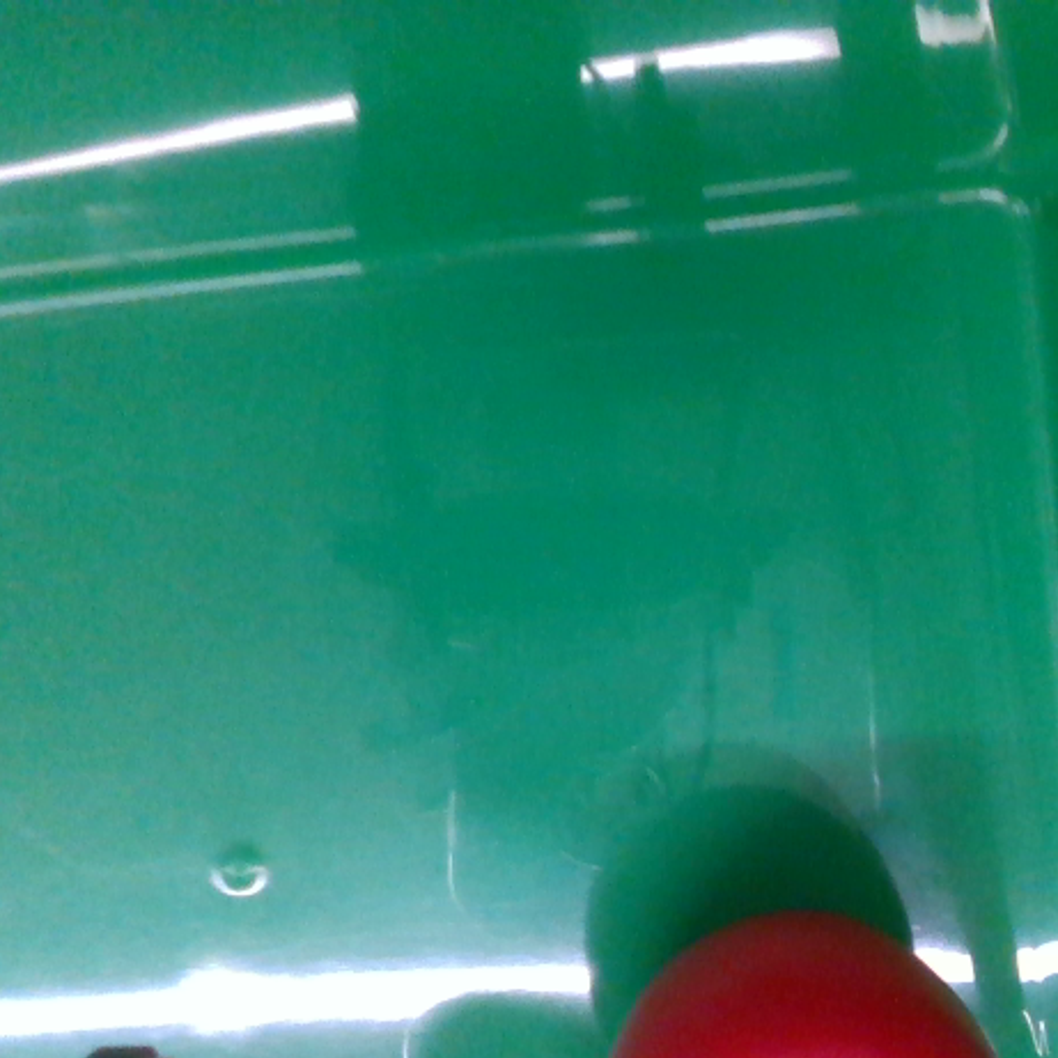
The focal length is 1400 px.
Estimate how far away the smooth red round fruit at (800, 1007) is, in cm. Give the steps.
Real span ≈ 5.9 cm
Opposite edges: (636, 1007), (962, 1007)
Apparent span = 962 - 636 = 326 px
Depth = focal length * real span / apparent span = 1400 * 5.9 / 326 = 25.3 cm
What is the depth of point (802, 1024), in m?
0.238
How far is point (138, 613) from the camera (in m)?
0.272
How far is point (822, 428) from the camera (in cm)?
27.6
